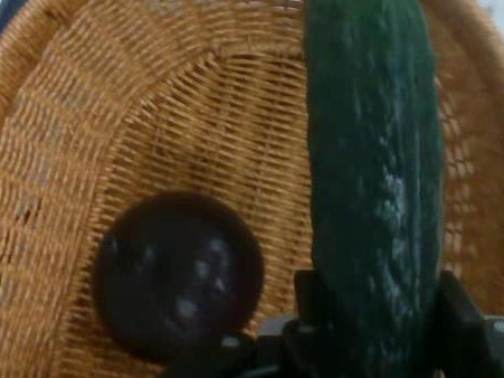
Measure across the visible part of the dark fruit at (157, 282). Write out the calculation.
Actual span ≈ 7.9 cm
Endpoints: (96, 313), (252, 235)
Span in the image = √((252 − 96)² + (313 − 235)²) = 174 px
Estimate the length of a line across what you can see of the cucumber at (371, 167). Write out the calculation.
Actual span ≈ 3.2 cm
Endpoints: (311, 170), (444, 164)
Span in the image = √((444 − 311)² + (170 − 164)²) = 133 px
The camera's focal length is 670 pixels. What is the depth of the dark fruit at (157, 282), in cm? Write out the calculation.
Depth = focal length × actual span / span in the image = 670 × 7.9 / 174 = 30.4 cm
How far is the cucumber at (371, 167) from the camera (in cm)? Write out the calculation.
Depth = focal length × actual span / span in the image = 670 × 3.2 / 133 = 16.1 cm
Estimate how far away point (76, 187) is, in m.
0.37
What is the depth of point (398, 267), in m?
0.15
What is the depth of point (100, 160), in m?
0.38
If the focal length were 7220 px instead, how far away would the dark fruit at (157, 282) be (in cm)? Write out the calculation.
Depth = focal length × actual span / span in the image = 7220 × 7.9 / 174 = 327.8 cm
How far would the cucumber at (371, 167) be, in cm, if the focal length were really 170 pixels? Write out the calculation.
Depth = focal length × actual span / span in the image = 170 × 3.2 / 133 = 4.1 cm
